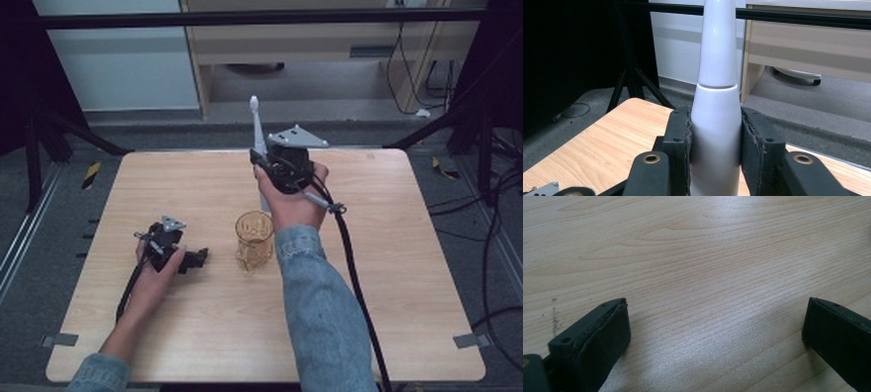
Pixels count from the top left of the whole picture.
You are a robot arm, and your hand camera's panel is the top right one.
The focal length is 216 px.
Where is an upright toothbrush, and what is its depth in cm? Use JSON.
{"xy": [716, 115], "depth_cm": 8.5}
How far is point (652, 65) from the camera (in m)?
1.61
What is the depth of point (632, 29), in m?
1.42
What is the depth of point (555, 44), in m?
1.26
